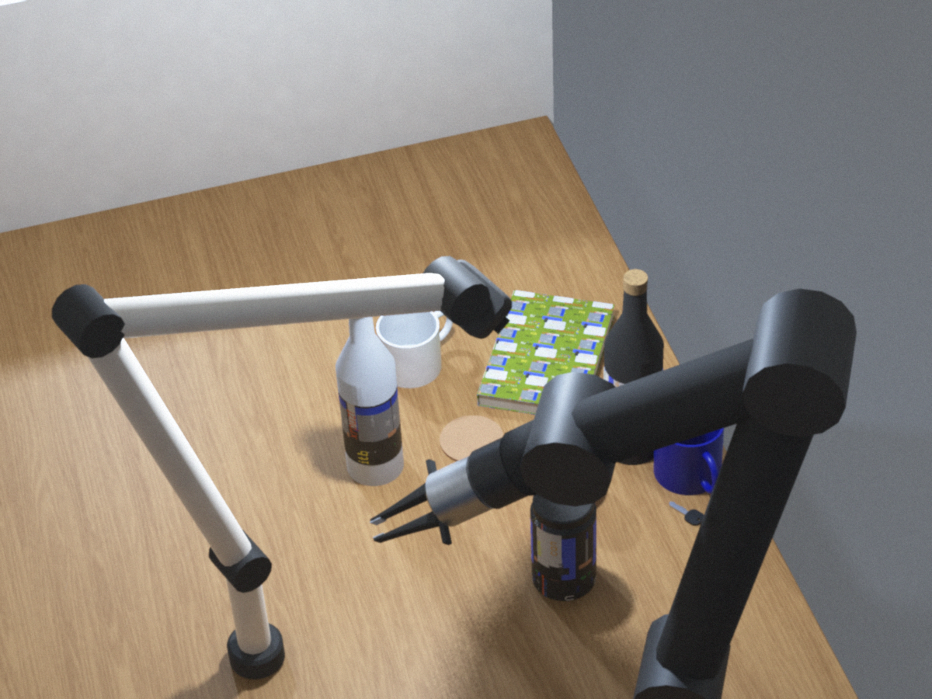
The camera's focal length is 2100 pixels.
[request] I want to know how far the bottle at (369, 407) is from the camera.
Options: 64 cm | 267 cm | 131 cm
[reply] 267 cm
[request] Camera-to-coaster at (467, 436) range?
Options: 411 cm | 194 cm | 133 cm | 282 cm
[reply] 282 cm
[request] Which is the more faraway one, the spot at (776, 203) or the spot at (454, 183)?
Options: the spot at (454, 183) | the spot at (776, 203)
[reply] the spot at (776, 203)
